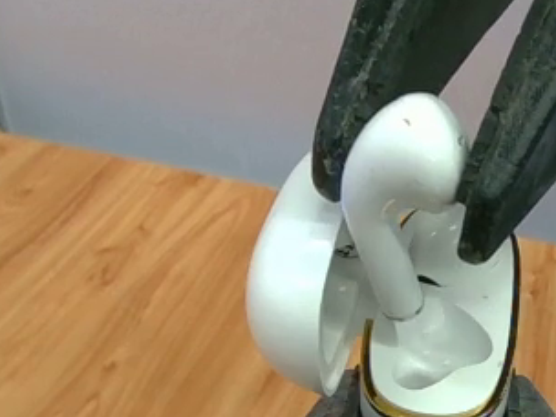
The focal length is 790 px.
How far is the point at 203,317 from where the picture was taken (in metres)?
0.628

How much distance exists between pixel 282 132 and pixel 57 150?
219 mm

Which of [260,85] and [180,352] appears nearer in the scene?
[180,352]

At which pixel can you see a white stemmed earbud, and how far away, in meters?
(401, 163), 0.092 meters

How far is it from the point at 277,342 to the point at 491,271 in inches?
1.51

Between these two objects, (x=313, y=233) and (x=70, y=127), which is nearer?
(x=313, y=233)

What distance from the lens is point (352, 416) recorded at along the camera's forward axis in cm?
11.7

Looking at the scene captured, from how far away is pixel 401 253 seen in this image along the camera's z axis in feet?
0.356

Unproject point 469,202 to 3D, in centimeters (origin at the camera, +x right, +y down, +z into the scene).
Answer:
(2.3, -0.1, 9.4)

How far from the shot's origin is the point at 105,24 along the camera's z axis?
831mm

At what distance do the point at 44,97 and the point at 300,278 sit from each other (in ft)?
2.751

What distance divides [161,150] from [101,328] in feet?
0.991

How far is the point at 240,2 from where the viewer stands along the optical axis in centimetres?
76.3

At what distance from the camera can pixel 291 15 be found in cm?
75.1

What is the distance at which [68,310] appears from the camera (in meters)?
0.642

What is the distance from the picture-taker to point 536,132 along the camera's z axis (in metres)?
0.091

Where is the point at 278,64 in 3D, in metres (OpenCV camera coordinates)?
(0.005, -0.134, 0.781)

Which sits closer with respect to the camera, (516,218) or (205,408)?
(516,218)
